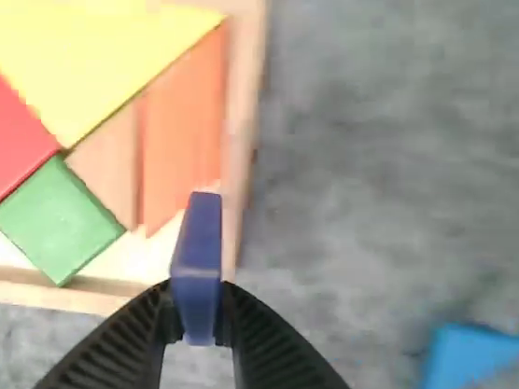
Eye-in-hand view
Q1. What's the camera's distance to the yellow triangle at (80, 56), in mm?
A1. 137 millimetres

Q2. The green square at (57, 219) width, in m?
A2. 0.034 metres

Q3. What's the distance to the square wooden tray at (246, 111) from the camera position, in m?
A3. 0.142 metres

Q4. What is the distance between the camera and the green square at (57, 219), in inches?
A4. 5.9 inches

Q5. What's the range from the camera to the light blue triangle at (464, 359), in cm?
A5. 16.1 centimetres

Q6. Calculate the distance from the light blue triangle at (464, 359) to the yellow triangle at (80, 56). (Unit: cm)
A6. 17.5 centimetres

